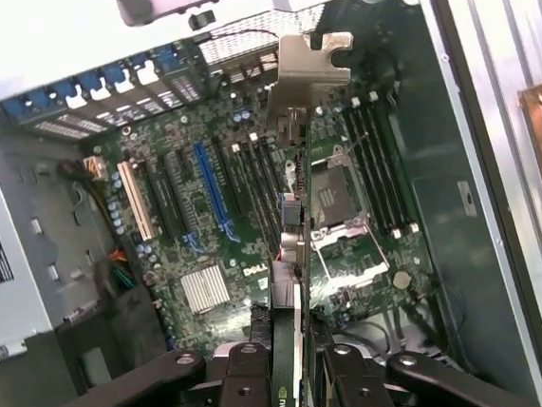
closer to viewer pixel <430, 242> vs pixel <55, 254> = pixel <55, 254>
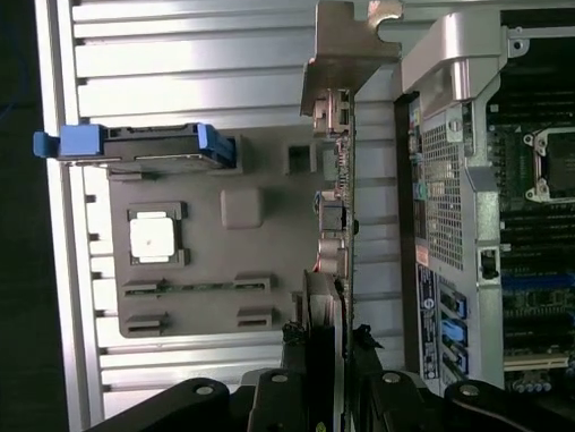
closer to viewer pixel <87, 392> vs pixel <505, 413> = pixel <505, 413>
